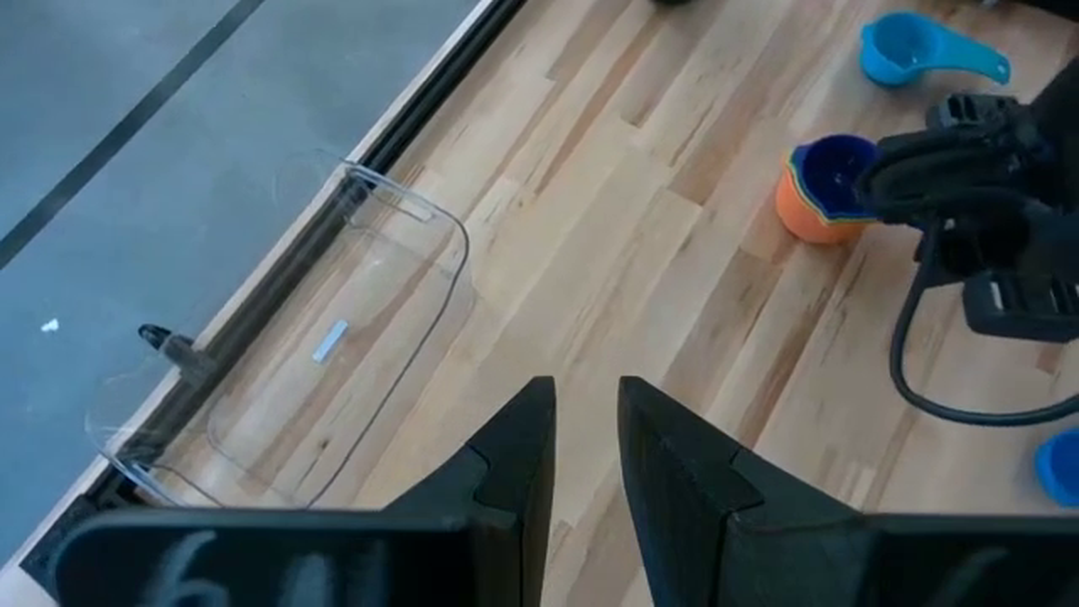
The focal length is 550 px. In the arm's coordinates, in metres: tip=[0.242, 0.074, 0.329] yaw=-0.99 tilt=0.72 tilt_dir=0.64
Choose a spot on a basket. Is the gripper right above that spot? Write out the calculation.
Basket: at (322, 361)
Spot straight below the gripper: (581, 490)
Offset right in the image ≈ -0.220 m
Offset up in the image ≈ 0.104 m
Image right, in the arm's axes = (cos(yaw), sin(yaw)) = (cos(-0.99), sin(-0.99)) = (0.549, -0.836)
Image up, in the arm's axes = (-sin(yaw), cos(yaw)) = (0.836, 0.549)
Move = offset right × image right + offset up × image up = -0.220 × (0.549, -0.836) + 0.104 × (0.836, 0.549) = (-0.034, 0.241) m
Goal = tip + move = (0.242, 0.074) + (-0.034, 0.241) = (0.208, 0.315) m
Length of the move = √((-0.034)² + 0.241²) = 0.243 m
Lined up (within 0.02 m)? 0.243 ≥ 0.02, so no
